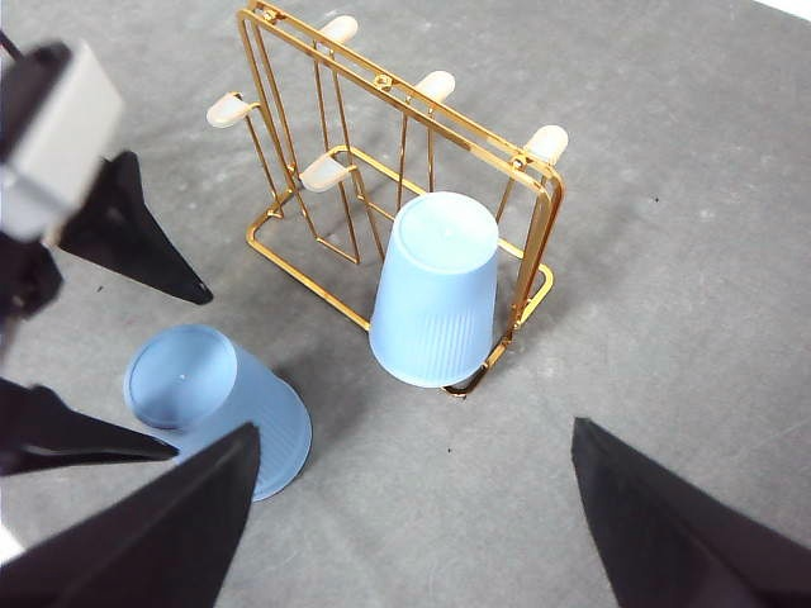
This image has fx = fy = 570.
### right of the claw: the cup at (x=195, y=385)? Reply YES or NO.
NO

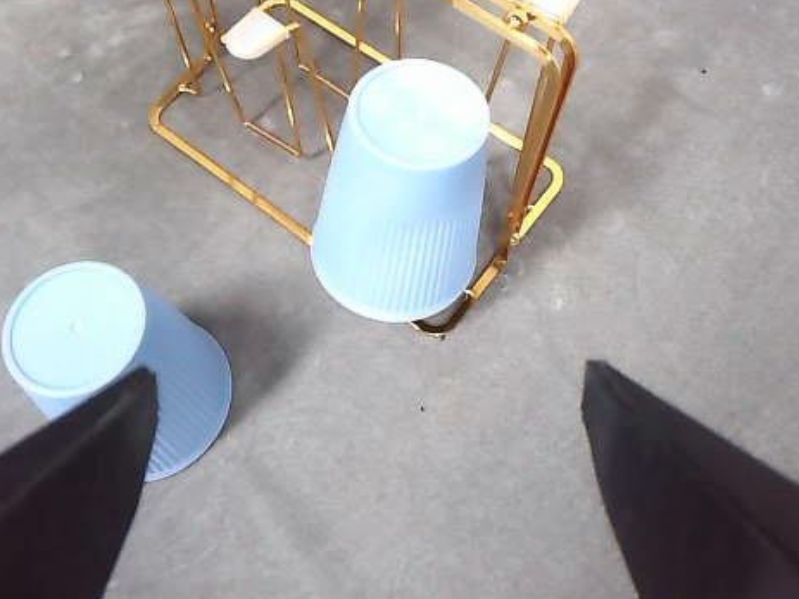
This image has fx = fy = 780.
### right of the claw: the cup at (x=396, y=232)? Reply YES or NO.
YES

